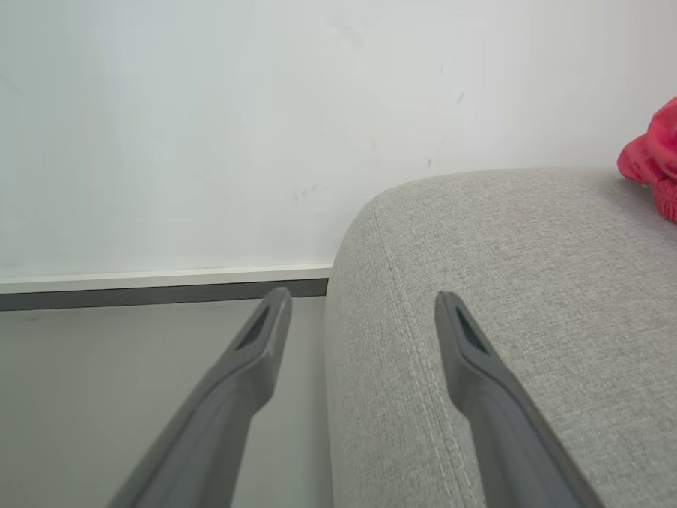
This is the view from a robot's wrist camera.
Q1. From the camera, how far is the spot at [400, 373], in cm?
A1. 17.8 cm.

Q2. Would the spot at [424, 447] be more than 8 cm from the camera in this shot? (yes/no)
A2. Yes.

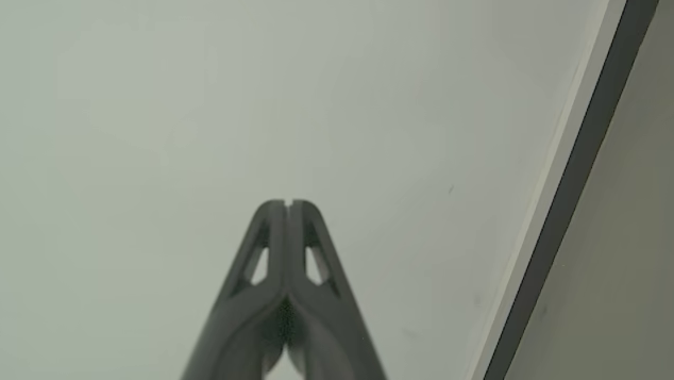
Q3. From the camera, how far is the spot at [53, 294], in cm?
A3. 75.8 cm.

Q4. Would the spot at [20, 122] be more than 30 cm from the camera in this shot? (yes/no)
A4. Yes.

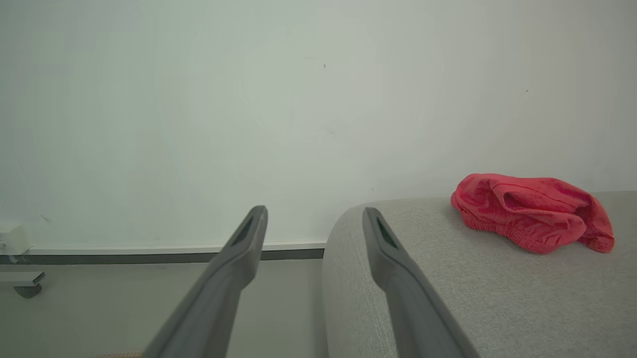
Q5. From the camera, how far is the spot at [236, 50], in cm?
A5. 57.2 cm.

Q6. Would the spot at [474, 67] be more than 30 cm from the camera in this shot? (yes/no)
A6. Yes.

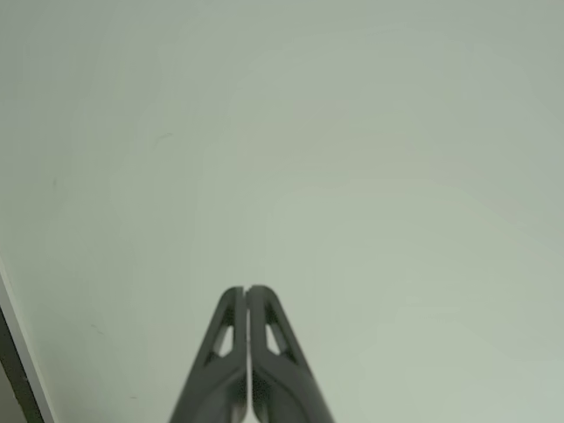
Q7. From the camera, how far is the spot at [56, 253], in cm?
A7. 68.8 cm.

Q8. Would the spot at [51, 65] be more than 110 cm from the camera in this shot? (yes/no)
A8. No.

